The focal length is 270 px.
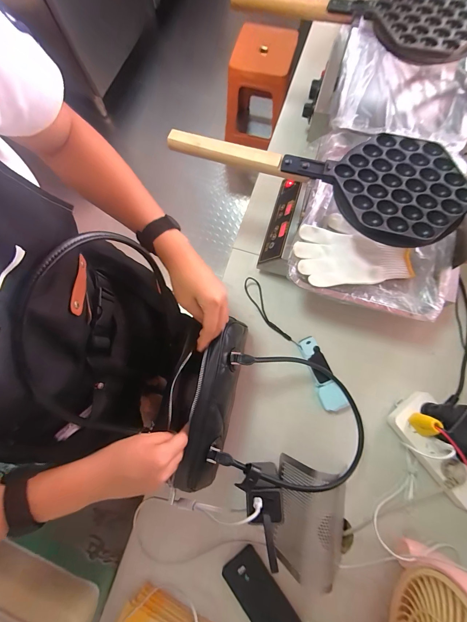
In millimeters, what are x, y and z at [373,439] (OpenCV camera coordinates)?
(271, 250, 527)

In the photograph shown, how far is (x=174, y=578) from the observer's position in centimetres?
47.3

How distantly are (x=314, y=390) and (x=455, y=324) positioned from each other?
0.31m

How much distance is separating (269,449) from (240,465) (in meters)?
0.15

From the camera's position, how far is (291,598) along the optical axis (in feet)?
1.52

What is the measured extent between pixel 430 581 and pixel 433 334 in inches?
15.62

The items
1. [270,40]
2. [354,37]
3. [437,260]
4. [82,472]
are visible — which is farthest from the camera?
[270,40]

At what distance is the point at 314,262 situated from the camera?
49.0 cm

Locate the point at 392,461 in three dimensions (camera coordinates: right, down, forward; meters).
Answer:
(0.298, 0.281, 0.508)

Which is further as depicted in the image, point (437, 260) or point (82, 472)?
point (437, 260)

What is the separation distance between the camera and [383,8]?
485mm

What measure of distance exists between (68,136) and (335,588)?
2.650ft

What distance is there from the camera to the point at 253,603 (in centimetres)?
45.7

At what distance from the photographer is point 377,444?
0.52 m

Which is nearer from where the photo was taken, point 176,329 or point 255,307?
point 176,329

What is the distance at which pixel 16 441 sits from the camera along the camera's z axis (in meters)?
0.36

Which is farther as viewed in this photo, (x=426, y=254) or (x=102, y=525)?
(x=102, y=525)

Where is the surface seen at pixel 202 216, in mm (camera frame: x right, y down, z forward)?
(-179, -544, 1570)

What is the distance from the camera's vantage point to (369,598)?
466 mm

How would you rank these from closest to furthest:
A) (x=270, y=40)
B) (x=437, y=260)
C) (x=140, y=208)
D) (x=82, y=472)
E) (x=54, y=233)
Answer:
(x=54, y=233) < (x=82, y=472) < (x=140, y=208) < (x=437, y=260) < (x=270, y=40)

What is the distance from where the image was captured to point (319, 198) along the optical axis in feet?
1.67

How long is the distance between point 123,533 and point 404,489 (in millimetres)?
584

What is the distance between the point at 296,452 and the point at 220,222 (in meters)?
1.30
